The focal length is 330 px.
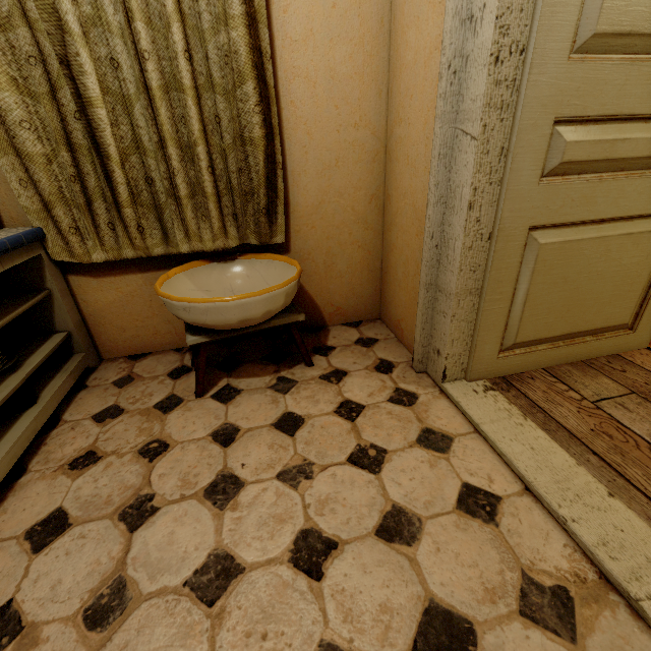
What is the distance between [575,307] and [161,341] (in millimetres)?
2282

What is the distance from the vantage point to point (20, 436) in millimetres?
1284

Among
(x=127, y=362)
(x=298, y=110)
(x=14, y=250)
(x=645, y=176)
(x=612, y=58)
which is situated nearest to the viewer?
(x=612, y=58)

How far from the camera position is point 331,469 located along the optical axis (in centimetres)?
123

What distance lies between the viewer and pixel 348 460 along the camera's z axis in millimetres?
1267

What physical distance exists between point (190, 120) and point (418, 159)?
1070 mm

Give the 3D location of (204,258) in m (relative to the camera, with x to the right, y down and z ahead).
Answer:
(-0.68, -0.38, 1.84)

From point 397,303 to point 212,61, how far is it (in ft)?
4.97

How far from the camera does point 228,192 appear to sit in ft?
5.55

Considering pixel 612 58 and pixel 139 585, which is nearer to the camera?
pixel 139 585

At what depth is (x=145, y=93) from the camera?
142cm

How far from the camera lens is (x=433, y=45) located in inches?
50.9

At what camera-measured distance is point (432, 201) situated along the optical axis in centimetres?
135

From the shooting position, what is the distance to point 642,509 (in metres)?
1.05

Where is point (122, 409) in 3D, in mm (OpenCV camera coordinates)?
(-992, 410, 1592)

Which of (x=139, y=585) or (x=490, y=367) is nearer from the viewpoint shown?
(x=139, y=585)

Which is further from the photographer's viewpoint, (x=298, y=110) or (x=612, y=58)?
(x=298, y=110)

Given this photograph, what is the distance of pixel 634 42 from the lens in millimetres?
1077

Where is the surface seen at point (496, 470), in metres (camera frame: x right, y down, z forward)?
(0.63, 0.53, 1.20)

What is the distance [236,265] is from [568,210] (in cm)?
161

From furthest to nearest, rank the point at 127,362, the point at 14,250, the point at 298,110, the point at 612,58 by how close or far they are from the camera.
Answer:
the point at 127,362 → the point at 298,110 → the point at 14,250 → the point at 612,58

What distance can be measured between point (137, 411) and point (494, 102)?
1.93 metres

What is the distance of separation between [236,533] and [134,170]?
159 centimetres
